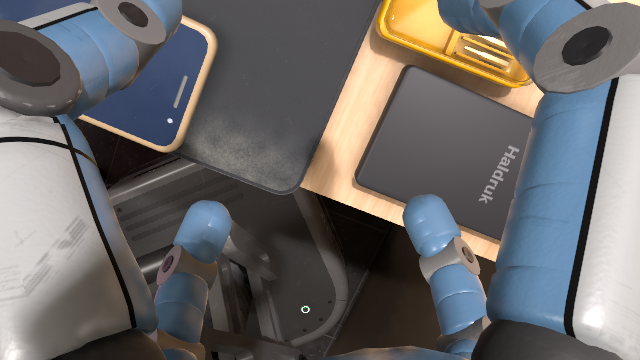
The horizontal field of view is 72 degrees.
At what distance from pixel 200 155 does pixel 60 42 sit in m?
0.211

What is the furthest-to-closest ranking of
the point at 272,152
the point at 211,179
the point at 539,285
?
the point at 211,179 → the point at 272,152 → the point at 539,285

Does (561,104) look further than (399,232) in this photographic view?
No

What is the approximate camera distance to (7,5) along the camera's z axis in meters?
0.234

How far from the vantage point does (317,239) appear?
85.3cm

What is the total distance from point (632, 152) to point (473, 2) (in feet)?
0.167

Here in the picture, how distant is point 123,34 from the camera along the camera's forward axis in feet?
0.252

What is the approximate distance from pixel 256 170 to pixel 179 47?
3.29 inches

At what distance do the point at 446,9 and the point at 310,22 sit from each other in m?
0.166

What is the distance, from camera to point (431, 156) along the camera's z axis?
0.875ft

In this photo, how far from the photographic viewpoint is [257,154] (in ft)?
0.896

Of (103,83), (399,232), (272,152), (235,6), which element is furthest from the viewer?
(399,232)

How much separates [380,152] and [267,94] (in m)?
0.076

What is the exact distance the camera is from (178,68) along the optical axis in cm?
24.7

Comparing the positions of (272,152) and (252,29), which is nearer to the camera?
(252,29)

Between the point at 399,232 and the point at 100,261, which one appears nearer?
the point at 100,261

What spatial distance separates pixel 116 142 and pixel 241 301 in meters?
0.536

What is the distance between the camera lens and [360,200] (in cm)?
28.8

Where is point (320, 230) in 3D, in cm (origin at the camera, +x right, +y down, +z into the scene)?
(0.1, 9.7, 85.1)

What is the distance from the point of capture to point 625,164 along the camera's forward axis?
4.9 centimetres

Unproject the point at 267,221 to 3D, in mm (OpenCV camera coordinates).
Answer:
(-99, 79, 837)

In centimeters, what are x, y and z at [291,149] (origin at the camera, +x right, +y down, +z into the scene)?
(-1.8, -1.9, 27.3)

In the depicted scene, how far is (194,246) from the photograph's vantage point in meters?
0.137
